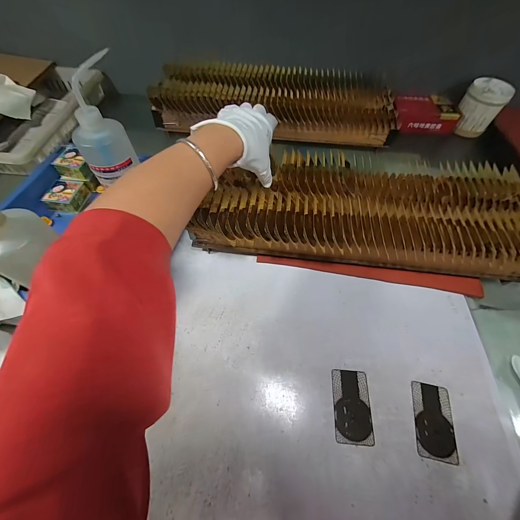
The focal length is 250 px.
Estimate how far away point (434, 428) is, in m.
0.328
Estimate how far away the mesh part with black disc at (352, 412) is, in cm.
33.6
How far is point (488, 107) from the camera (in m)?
0.604
